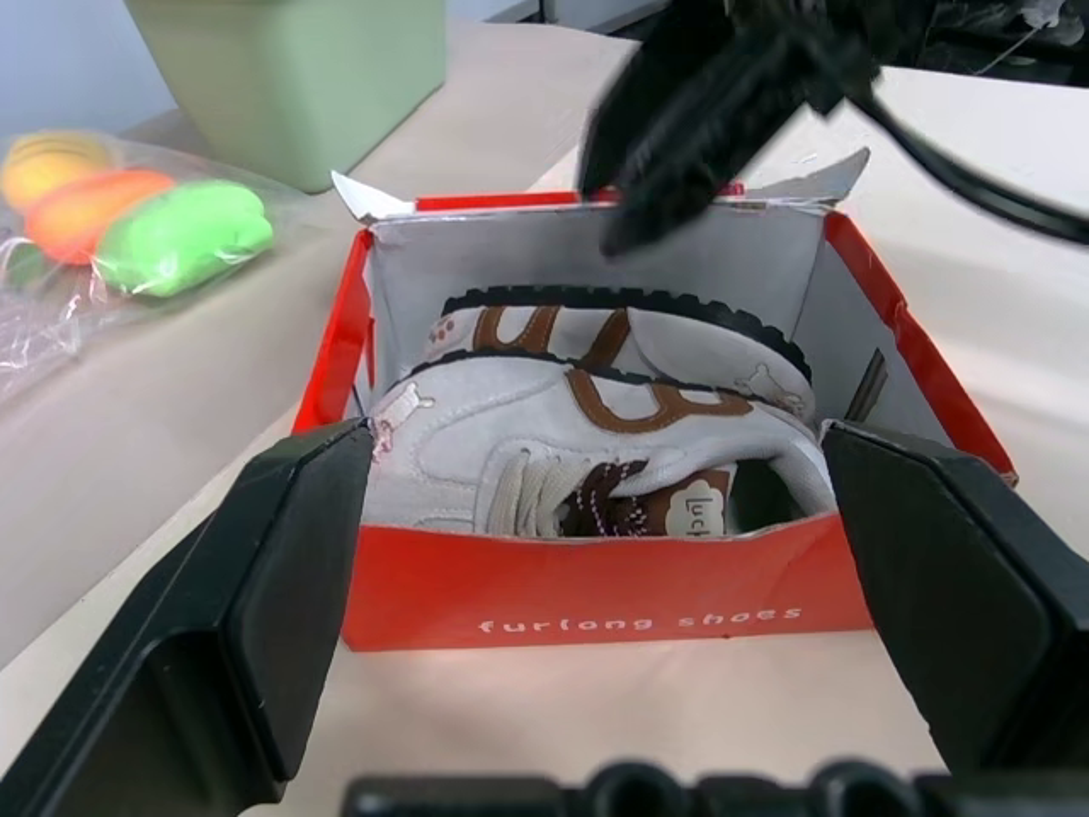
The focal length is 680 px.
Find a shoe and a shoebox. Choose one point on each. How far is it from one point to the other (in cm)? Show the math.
Shoe: pixel (683, 339), depth ~ 23.3 cm
Shoebox: pixel (773, 254), depth ~ 27.0 cm
Gap across the image ~ 5.8 cm
Depth gap = 27.0 - 23.3 = 3.7 cm
Total distance = sqrt(gap across the image**2 + depth gap**2) = sqrt(5.8**2 + 3.7**2) = 6.9 cm
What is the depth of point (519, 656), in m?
0.215
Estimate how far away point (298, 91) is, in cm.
41.7
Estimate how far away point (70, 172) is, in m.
0.427
